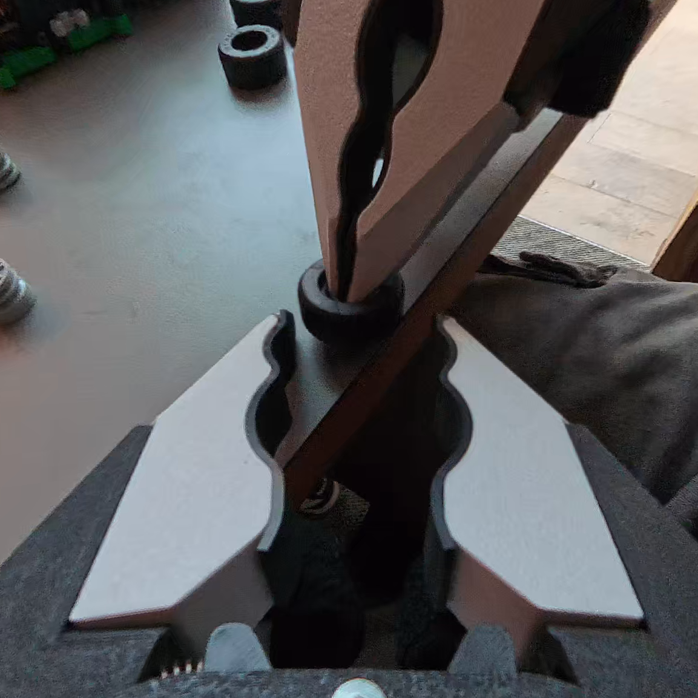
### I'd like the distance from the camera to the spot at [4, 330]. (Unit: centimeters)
Maybe 16.9cm.

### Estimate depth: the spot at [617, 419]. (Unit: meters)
The depth is 0.250m.

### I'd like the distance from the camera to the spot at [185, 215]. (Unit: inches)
It's 7.5in away.

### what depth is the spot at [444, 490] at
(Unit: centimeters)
Somewhere near 7.8cm.

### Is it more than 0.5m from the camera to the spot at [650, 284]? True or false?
false

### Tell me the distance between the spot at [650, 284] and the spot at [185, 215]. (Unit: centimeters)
approx 26.6cm

